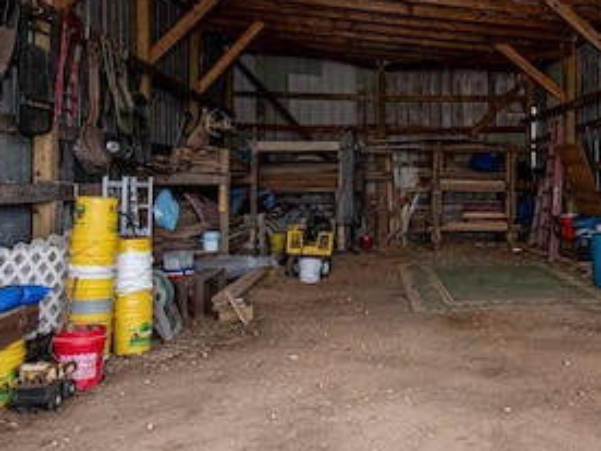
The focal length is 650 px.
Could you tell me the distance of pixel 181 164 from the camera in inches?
374

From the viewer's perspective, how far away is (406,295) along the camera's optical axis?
24.9 ft

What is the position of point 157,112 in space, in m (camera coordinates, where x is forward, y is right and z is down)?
(9.95, -1.91, -1.64)

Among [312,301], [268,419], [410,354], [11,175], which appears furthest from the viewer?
[312,301]

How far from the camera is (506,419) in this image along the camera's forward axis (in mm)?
3522

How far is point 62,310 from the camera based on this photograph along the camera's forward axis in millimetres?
5619

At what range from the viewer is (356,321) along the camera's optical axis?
6341 millimetres

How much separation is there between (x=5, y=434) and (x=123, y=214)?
3.52 metres

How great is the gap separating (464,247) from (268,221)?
145 inches

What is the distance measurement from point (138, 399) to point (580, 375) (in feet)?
9.38

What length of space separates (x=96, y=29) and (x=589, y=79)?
7567mm

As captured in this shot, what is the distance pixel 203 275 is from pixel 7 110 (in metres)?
2.31

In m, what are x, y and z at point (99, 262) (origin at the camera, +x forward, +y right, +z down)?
(5.16, -1.36, 0.25)

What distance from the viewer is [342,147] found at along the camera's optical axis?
11613 millimetres

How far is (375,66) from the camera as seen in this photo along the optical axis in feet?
47.3

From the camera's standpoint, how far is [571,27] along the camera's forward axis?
362 inches

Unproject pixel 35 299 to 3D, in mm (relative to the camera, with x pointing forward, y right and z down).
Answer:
(4491, -1533, 435)

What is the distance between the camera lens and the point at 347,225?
12.0m

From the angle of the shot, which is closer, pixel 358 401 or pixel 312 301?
pixel 358 401

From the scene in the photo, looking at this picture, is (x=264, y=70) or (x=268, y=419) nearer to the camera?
(x=268, y=419)

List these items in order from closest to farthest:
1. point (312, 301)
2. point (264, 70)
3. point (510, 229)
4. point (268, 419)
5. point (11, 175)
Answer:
point (268, 419) < point (11, 175) < point (312, 301) < point (510, 229) < point (264, 70)

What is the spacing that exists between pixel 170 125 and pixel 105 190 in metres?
3.62
